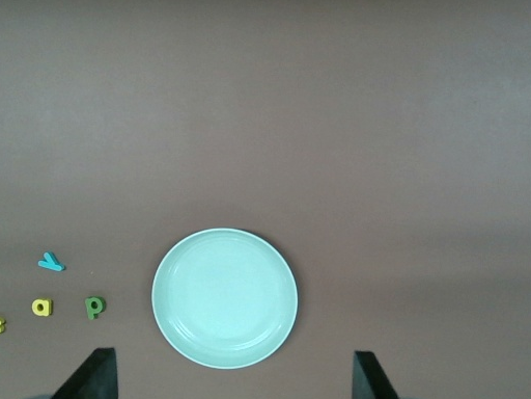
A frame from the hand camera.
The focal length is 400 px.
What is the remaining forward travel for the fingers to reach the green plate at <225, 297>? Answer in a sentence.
To be level with the green plate at <225, 297>, the gripper must still advance 392 millimetres.

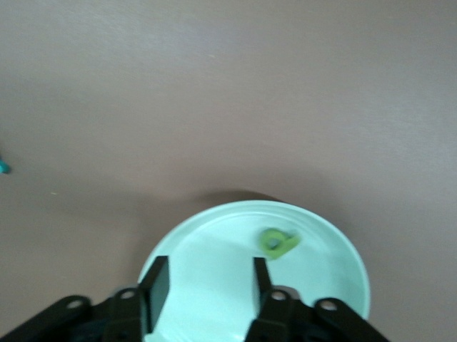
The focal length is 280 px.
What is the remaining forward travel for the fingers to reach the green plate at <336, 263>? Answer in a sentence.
To be level with the green plate at <336, 263>, the gripper must still advance 73 millimetres.

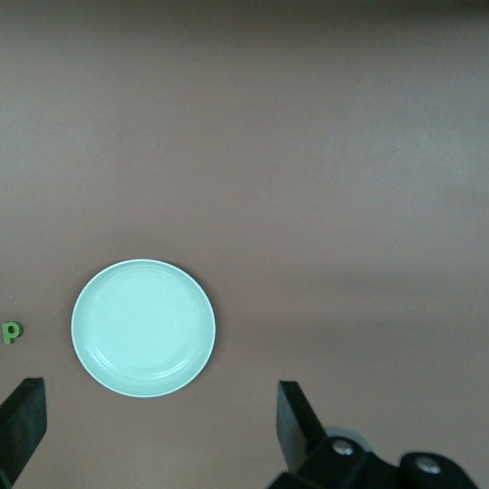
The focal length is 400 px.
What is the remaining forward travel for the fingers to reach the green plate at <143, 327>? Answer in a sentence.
To be level with the green plate at <143, 327>, the gripper must still advance 390 millimetres.

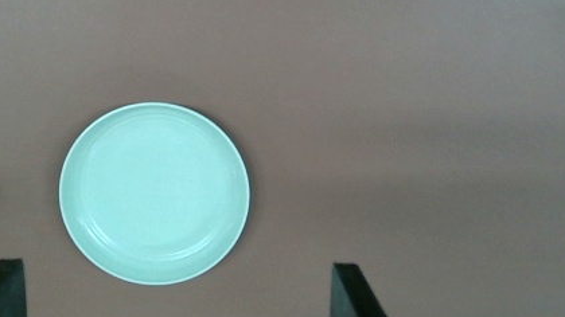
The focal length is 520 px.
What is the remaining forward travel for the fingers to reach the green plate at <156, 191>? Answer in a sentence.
To be level with the green plate at <156, 191>, the gripper must still advance 390 millimetres.

